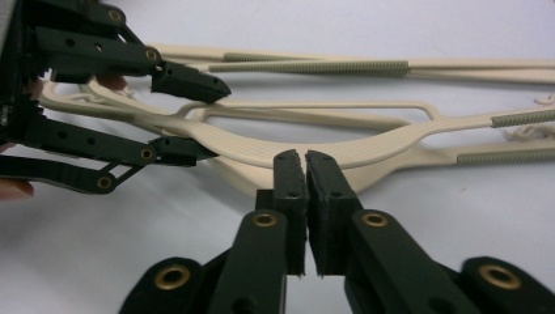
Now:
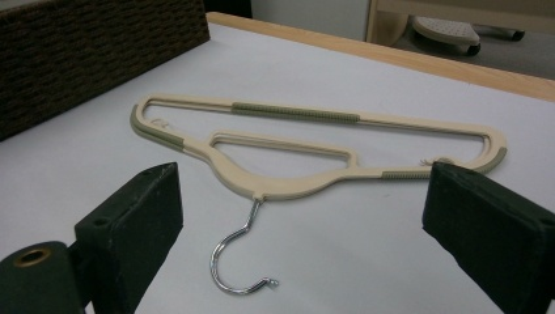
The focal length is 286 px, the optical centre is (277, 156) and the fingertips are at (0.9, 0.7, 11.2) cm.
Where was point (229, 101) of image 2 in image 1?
[219, 51]
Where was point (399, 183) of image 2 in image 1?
[478, 171]
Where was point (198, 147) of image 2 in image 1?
[180, 123]
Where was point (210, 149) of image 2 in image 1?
[200, 125]
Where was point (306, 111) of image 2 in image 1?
[332, 61]
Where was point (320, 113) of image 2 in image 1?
[351, 62]
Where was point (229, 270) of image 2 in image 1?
out of view
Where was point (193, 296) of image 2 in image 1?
out of view
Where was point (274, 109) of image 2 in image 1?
[284, 60]
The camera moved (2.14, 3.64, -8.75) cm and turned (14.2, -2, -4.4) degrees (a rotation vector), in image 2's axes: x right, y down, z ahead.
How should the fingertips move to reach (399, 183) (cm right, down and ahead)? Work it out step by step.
Match in image 1: (478, 171)
Lens distortion: small
Corrected for the turn = (478, 171) rotated by (-14.2, 2, 4.4) degrees = (500, 263)
Shift in x = 500 - 399 = 101 px
Pixels from centre = 500 - 277 = 223 px
Depth = (focal length · move right - pixels from centre · move ahead) / shift = (286 · 2.14 - 223 · (-8.75)) / 101 = (612.04 - (-1951.25)) / 101 = 2563.29 / 101 = 25.4 cm
Right of the camera = (x - centre x) · depth / focal length = (399 - 277) · 25.4 / 286 = 10.8 cm
Down from the camera = (y - centre y) · depth / focal length = (183 - 156) · 25.4 / 286 = 2.4 cm
Offset = (right, down, depth) - fingertips = (10.8, 2.4, 25.4) - (0.9, 0.7, 11.2) = (9.9, 1.7, 14.2) cm
Between the fingers? no
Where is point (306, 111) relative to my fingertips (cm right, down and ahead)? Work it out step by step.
Match in image 1: (332, 61)
Lens distortion: small
Corrected for the turn = (332, 61) rotated by (-14.2, 2, 4.4) degrees = (344, 139)
Shift in x = 344 - 306 = 38 px
Pixels from centre = 344 - 277 = 67 px
Depth = (focal length · move right - pixels from centre · move ahead) / shift = (286 · 2.14 - 67 · (-8.75)) / 38 = (612.04 - (-586.25)) / 38 = 1198.29 / 38 = 31.5 cm
Right of the camera = (x - centre x) · depth / focal length = (306 - 277) · 31.5 / 286 = 3.2 cm
Down from the camera = (y - centre y) · depth / focal length = (111 - 156) · 31.5 / 286 = -5.0 cm
Offset = (right, down, depth) - fingertips = (3.2, -5.0, 31.5) - (0.9, 0.7, 11.2) = (2.3, -5.7, 20.3) cm
Between the fingers? no
